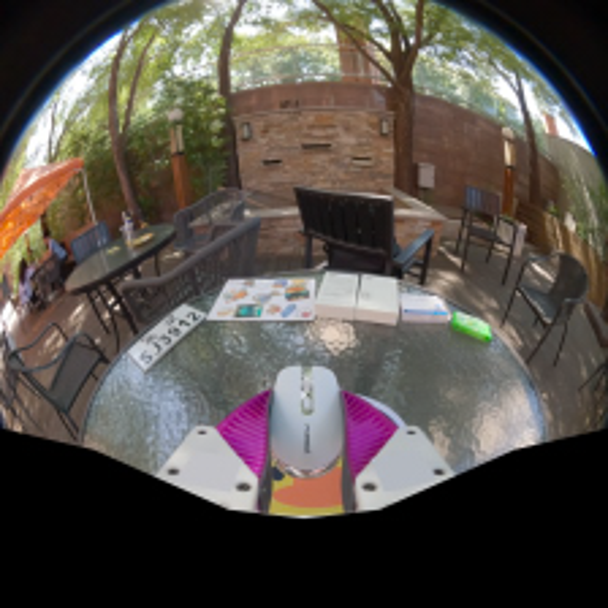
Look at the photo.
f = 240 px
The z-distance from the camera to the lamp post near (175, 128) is 219.3 cm.
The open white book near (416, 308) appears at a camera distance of 41.9 cm.
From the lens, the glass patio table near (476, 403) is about 25.6 cm away.
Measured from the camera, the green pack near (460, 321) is 38.3 cm away.
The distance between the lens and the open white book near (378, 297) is 43.9 cm.
